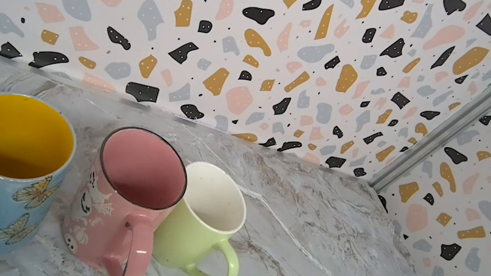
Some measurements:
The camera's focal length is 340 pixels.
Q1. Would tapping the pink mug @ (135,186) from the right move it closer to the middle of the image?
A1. no

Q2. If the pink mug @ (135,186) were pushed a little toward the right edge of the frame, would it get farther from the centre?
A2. no

